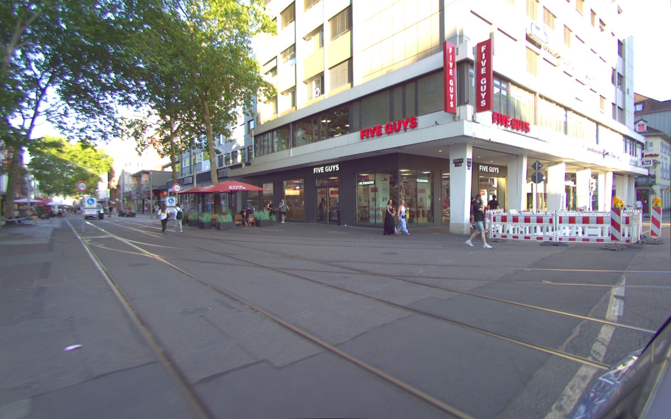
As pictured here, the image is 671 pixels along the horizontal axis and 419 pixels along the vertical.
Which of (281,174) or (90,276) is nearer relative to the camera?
(90,276)

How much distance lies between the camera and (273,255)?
10240 mm

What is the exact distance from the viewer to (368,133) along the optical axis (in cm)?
1897

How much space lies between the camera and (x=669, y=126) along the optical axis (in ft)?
177

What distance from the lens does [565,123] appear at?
21835 mm

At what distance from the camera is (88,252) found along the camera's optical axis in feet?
38.8

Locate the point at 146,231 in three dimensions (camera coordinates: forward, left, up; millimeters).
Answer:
(20590, 10962, -1484)

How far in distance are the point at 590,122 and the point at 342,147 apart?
61.4ft

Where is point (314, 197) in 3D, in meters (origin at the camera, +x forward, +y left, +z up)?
(24.36, 1.17, 0.54)

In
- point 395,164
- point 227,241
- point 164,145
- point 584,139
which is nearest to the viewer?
point 227,241

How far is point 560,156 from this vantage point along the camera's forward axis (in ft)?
73.3

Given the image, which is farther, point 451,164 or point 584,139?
point 584,139

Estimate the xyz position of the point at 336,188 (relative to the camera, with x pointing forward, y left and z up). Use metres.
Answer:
(27.09, -0.40, 1.28)

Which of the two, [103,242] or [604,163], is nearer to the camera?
[103,242]

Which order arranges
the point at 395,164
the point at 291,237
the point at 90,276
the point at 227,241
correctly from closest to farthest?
the point at 90,276, the point at 227,241, the point at 291,237, the point at 395,164

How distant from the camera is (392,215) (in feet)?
52.4

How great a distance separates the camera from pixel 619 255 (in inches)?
355

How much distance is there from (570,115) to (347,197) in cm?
1535

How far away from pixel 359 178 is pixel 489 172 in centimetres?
909

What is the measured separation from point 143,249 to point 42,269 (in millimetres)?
3572

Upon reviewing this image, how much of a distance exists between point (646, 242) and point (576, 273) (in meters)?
7.84

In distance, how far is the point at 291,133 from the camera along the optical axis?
2535 centimetres

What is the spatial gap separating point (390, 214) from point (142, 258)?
10.2 metres
